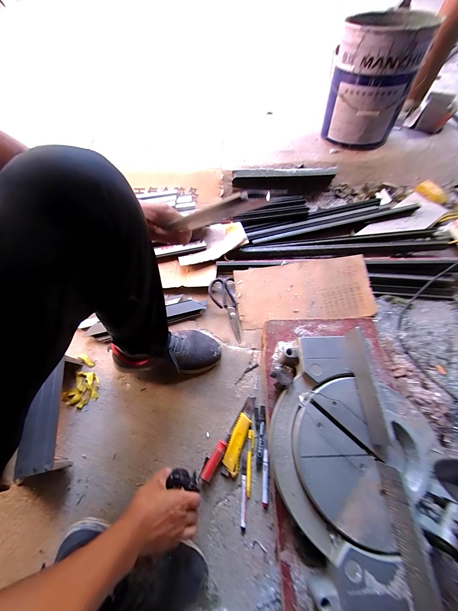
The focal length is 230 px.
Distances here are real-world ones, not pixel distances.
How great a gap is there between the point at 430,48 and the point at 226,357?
1120 mm

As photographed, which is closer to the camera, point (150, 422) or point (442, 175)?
point (150, 422)

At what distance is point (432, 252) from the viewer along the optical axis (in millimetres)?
758

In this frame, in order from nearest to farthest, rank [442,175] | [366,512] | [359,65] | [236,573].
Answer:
[366,512] → [236,573] → [359,65] → [442,175]

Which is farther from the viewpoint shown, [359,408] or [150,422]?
[150,422]

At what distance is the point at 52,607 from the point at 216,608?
15.55 inches

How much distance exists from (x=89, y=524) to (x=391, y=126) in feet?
5.198

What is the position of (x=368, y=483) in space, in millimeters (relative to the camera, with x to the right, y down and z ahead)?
(257, 328, 434)

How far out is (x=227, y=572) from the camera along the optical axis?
0.466 m

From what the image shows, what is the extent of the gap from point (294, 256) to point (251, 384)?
42.3 cm

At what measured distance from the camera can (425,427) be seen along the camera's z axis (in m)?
0.485

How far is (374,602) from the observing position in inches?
14.40

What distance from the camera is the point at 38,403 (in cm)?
48.3

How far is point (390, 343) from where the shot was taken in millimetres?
636

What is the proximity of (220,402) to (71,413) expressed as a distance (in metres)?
0.381

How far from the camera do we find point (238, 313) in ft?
2.279

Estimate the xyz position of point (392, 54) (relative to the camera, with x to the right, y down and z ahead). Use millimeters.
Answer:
(489, -753, 705)

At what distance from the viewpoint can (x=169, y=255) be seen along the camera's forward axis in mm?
786

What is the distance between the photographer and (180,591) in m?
0.444

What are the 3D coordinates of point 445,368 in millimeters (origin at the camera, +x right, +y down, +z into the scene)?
(564, 164, 612)

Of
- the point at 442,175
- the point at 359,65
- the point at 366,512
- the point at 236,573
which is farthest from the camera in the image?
the point at 442,175

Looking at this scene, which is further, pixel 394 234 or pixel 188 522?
pixel 394 234

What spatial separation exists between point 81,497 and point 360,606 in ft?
1.829
